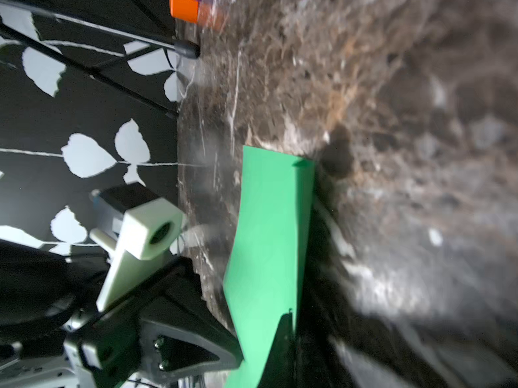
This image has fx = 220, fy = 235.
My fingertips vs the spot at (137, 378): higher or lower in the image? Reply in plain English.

In the image, the fingertips appear higher than the spot at (137, 378).

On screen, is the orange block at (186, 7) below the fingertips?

No.

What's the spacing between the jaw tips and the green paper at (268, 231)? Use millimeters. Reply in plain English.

The straight-line distance between the gripper tips and the green paper at (268, 231) is 46 mm.

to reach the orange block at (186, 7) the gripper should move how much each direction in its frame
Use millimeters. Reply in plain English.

Expressed in the hand's own frame, the displacement to the orange block at (186, 7) is 128 mm left, 157 mm up and 269 mm forward.

